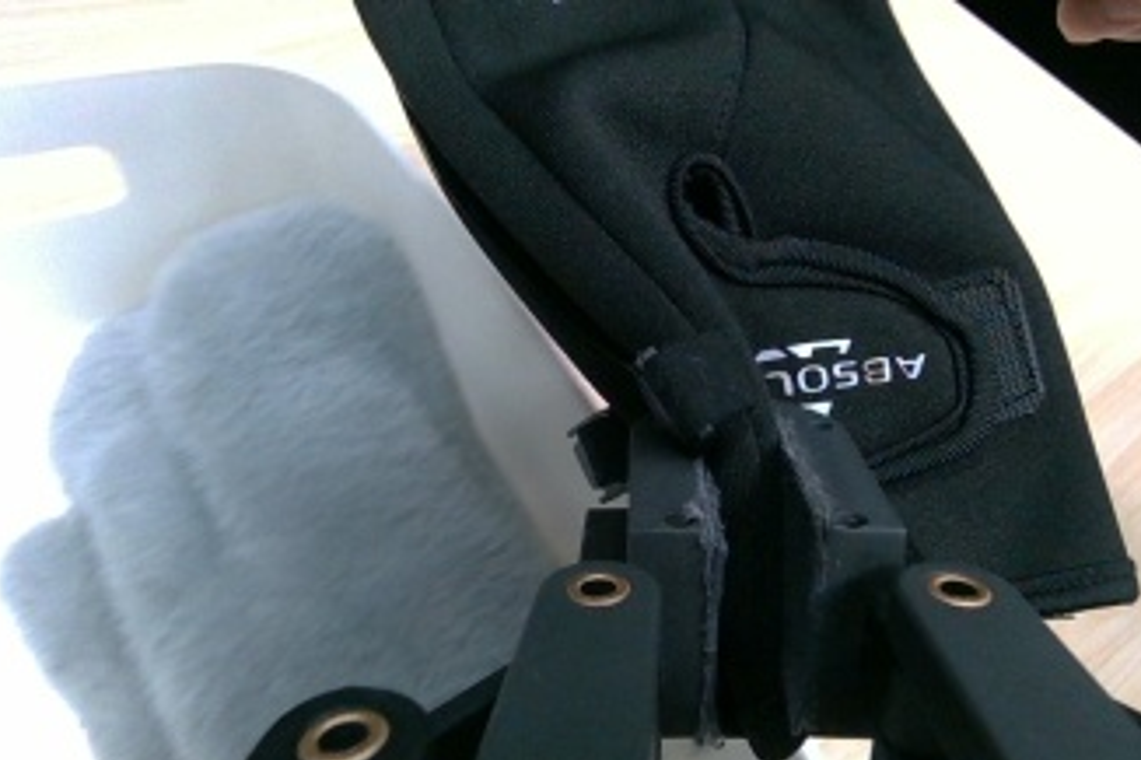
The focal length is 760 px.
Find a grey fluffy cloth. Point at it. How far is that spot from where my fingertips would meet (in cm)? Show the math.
Where the fingertips would meet: at (730, 471), depth ≈ 11.4 cm
Grey fluffy cloth: at (292, 551), depth ≈ 18.0 cm
Forward = object depth - fingertip depth = 18.0 - 11.4 = 6.6 cm
Right of the fingertips ≈ -9.8 cm
Down from the fingertips ≈ 2.4 cm
Total distance = √(forward² + right² + down²) = √(6.6² + (-9.8)² + 2.4²) = 12.1 cm
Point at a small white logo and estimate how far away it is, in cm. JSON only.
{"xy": [810, 369], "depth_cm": 10.7}
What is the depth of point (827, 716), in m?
0.080
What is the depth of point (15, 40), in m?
0.333
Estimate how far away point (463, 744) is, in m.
0.063
